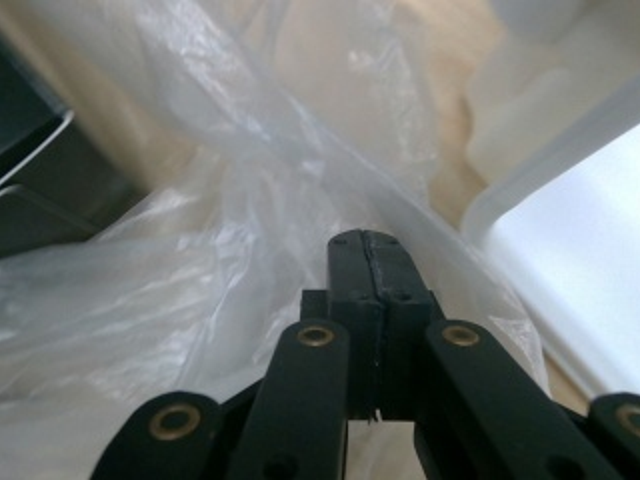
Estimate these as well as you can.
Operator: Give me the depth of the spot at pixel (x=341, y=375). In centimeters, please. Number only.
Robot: 6
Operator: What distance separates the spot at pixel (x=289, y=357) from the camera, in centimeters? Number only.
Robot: 7
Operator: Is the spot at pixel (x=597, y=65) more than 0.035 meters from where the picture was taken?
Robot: Yes
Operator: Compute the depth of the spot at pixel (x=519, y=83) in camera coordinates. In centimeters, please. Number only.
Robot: 10
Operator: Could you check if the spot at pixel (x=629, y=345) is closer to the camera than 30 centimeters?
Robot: Yes
